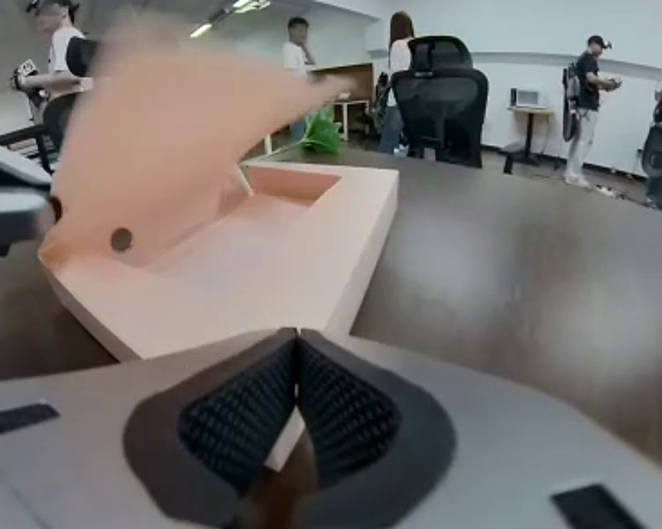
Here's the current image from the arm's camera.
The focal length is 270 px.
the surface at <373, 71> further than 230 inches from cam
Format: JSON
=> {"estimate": false}
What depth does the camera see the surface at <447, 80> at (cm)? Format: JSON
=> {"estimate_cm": 92.8}
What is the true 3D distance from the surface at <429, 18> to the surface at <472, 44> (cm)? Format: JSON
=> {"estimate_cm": 78.5}
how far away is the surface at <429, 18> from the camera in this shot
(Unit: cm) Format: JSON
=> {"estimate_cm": 297.1}
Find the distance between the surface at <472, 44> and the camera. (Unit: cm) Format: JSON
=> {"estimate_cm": 290.1}
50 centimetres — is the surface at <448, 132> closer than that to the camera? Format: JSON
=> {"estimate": false}
